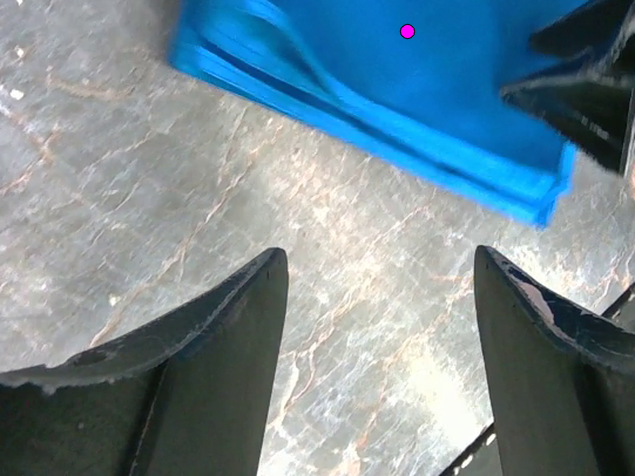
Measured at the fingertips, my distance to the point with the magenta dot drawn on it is 0.151 m.
